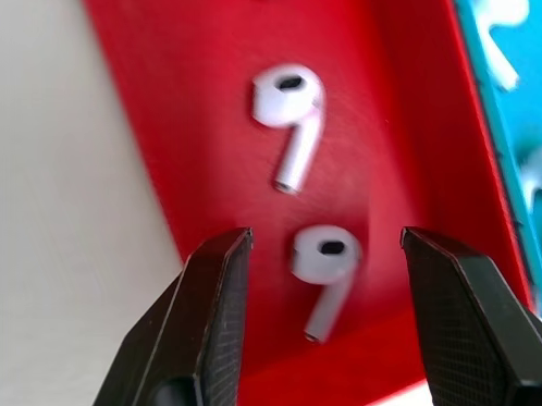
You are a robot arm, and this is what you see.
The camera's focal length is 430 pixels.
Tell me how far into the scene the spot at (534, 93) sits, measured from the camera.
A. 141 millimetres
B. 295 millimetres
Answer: A
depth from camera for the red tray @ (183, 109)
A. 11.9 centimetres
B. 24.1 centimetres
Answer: A
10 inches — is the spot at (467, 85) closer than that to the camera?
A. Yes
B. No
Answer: A
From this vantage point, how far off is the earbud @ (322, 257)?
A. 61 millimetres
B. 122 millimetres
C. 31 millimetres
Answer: B
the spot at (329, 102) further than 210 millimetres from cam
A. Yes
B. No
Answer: B
